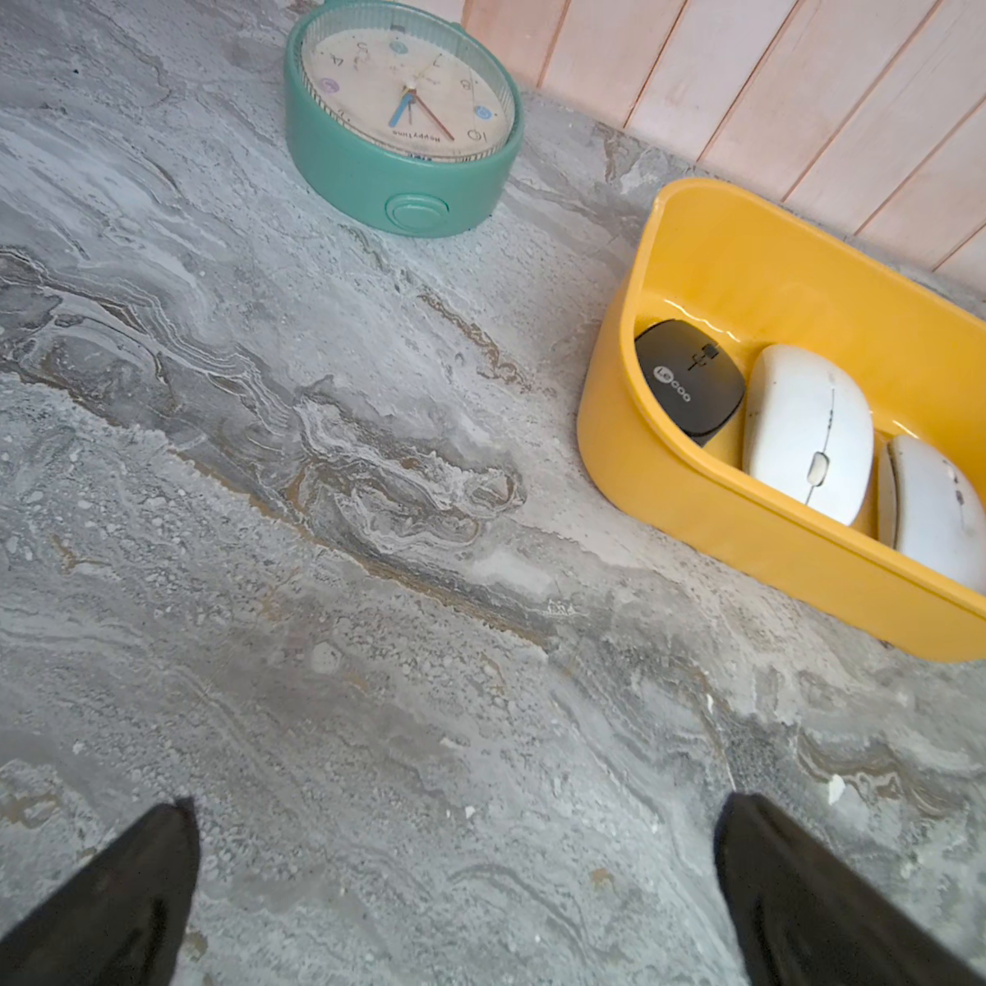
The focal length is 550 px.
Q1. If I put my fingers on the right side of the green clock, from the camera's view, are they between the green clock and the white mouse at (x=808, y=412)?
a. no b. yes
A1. b. yes

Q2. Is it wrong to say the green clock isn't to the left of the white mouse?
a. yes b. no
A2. a. yes

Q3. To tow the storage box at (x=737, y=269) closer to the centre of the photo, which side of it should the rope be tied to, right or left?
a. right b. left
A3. b. left

